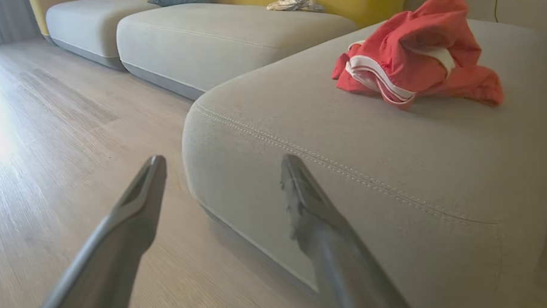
1. What's the camera depth reading for pixel (509, 257), in feet?
1.1
2. What's the camera depth reading for pixel (41, 89), in feet?
4.7
3. What's the camera depth reading for pixel (63, 6), in feet?
6.0
4. What's the camera depth reading for pixel (74, 43), in feet?
5.8
